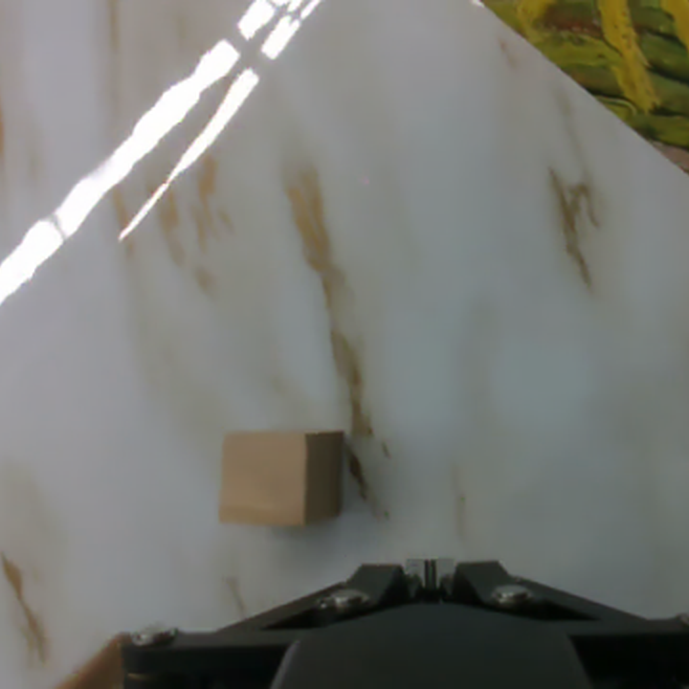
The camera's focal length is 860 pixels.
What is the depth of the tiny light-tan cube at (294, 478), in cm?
28.7
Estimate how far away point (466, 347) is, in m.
0.30
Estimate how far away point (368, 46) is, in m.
0.32
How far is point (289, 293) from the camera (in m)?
0.32
